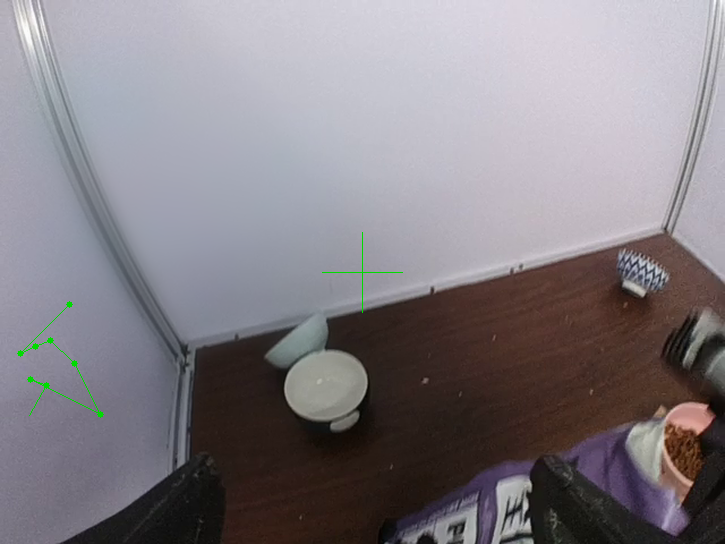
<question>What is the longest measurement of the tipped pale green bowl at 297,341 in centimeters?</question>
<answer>9.7 centimetres</answer>
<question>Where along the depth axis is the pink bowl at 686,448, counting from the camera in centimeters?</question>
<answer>35.4 centimetres</answer>
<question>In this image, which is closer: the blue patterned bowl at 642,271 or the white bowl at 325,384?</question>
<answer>The white bowl</answer>
